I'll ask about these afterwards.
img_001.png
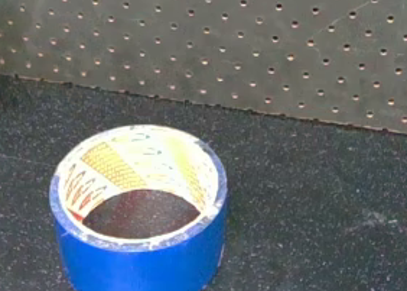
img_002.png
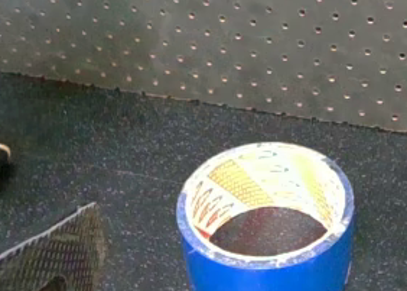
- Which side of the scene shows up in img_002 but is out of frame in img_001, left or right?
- left
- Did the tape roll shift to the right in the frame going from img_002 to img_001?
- no
